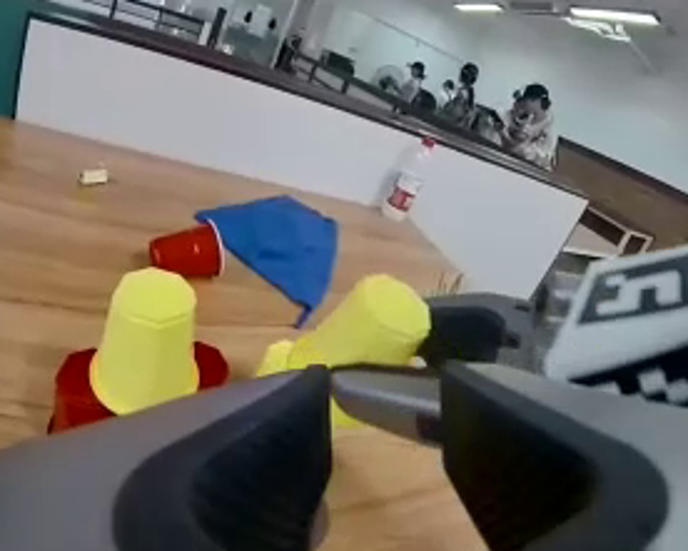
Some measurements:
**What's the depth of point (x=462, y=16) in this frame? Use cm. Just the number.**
501.8

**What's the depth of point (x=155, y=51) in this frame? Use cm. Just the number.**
59.8

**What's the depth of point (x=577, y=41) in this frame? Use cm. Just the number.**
406.0

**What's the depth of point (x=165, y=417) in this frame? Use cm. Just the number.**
7.5

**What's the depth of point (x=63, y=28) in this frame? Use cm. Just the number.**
51.6

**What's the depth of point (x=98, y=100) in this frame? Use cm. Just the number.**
62.3

